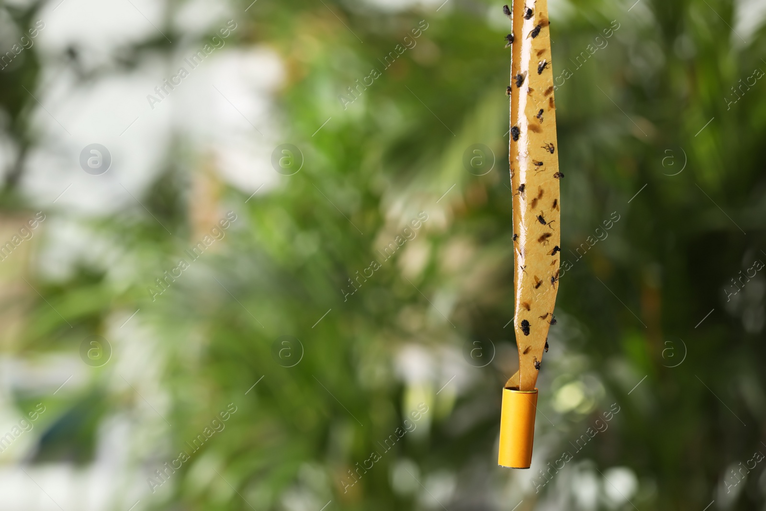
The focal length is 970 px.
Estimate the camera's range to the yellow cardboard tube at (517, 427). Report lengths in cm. approx. 65.5 centimeters
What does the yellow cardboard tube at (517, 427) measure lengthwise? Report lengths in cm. approx. 5.2 centimeters
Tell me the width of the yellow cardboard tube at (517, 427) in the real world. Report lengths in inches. approx. 0.9 inches
